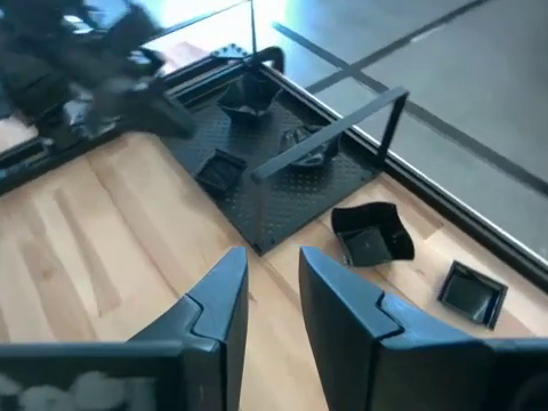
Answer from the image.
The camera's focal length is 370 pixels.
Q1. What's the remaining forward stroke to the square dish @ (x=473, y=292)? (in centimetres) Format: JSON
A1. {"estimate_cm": 27}

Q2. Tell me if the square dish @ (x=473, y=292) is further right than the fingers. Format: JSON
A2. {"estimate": true}

